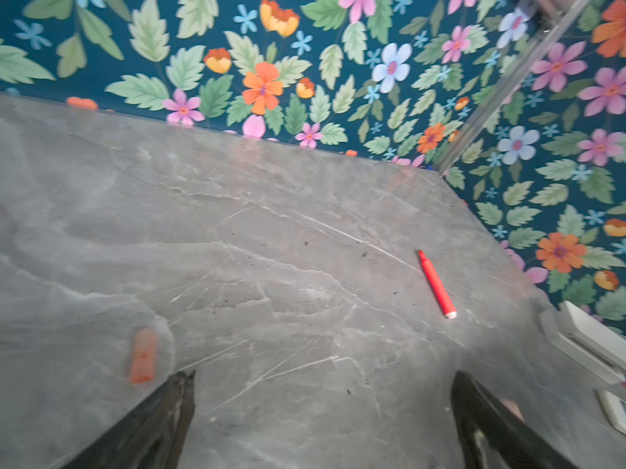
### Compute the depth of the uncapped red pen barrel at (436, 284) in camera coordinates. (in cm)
41.6 centimeters

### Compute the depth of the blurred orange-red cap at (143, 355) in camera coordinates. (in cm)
21.6 centimeters

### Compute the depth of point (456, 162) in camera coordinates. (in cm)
79.0 centimeters

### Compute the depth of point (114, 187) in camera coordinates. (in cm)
31.2 centimeters

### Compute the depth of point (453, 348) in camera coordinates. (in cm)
35.8 centimeters

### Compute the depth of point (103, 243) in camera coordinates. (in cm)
26.7 centimeters

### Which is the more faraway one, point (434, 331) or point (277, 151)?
point (277, 151)

